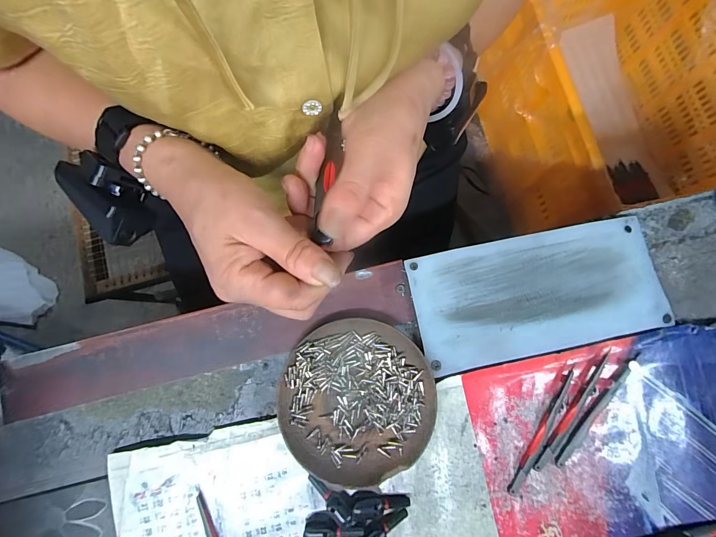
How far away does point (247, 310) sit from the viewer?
0.279 meters

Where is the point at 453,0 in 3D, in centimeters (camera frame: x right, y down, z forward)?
(5.3, -14.7, 19.1)

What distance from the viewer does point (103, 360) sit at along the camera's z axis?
274 millimetres

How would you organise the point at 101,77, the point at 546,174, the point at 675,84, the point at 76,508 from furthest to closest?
the point at 675,84
the point at 546,174
the point at 76,508
the point at 101,77

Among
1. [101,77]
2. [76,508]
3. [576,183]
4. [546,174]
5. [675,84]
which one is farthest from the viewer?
[675,84]

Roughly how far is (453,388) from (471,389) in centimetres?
1.4

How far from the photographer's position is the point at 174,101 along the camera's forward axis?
0.623 ft

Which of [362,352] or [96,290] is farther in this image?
[96,290]

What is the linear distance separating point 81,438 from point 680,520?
1.523 feet

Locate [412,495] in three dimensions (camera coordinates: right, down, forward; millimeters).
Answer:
(42, 174, 265)

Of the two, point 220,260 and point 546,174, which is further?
point 546,174

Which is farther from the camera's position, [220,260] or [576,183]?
[576,183]

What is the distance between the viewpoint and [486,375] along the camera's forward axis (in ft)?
0.902

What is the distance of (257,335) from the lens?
27.8cm

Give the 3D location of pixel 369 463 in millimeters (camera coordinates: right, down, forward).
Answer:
(8, 143, 256)

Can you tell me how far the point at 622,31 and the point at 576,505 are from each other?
89.3 centimetres

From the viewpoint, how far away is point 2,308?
2.974 feet

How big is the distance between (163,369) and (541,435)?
299mm

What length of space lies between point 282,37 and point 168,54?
5.8 cm

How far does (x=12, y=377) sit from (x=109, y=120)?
0.715 feet

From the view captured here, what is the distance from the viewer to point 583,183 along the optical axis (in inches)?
19.78

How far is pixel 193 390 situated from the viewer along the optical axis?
0.274 meters

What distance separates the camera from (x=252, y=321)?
0.278 metres
